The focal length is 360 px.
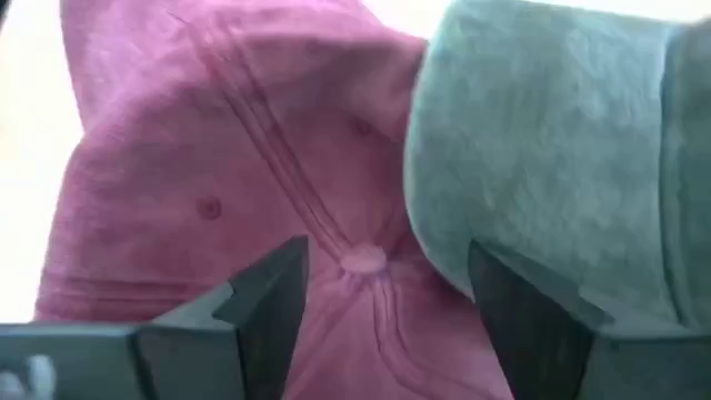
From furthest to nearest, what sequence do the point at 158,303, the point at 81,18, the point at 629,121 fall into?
the point at 81,18, the point at 158,303, the point at 629,121

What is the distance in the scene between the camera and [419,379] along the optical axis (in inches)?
5.05

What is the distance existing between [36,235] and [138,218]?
55mm

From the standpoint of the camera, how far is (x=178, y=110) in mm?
128

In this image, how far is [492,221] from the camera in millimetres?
114

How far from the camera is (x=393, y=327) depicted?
134 mm

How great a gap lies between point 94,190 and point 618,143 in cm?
16.5

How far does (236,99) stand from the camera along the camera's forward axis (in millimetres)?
132

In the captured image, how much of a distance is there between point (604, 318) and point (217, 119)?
0.128 m

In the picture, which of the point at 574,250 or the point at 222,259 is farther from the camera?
the point at 222,259

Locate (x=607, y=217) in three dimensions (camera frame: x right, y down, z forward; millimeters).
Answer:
(72, 5, 103)

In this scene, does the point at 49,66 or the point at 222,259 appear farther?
the point at 49,66

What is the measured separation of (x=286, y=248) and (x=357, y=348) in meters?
0.057

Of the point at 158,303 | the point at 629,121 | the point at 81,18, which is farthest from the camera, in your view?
the point at 81,18

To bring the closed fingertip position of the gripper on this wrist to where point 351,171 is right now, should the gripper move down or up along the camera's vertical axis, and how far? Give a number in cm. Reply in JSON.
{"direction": "up", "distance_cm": 3.0}

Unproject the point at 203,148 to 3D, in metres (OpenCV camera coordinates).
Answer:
(-0.057, -0.019, 0.133)

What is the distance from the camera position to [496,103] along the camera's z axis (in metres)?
0.113

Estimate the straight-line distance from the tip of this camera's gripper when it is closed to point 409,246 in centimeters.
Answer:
3.6

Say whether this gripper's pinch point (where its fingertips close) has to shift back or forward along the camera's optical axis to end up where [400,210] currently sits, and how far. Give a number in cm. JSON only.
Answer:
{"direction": "forward", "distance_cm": 3.6}

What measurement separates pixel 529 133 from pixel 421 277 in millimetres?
65

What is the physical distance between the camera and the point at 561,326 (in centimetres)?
6.6

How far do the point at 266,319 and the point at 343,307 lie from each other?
0.067 meters

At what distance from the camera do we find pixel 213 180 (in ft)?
0.446

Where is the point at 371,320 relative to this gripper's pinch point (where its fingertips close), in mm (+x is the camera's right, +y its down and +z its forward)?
(-5, 26, 25)

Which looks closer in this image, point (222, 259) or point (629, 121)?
point (629, 121)

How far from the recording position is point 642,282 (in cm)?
10.1

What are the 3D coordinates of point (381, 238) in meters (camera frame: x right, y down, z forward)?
(0.010, 0.015, 0.144)
